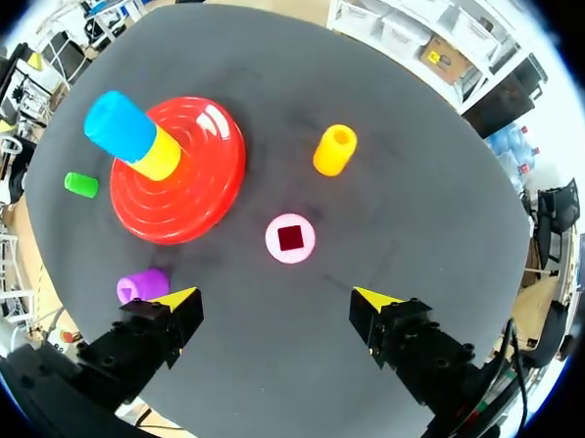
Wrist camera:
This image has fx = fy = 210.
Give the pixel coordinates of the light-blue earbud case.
I don't see the light-blue earbud case anywhere in the frame.

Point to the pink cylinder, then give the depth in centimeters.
(290,237), 15.0 cm

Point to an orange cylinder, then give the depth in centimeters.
(333,150), 16.2 cm

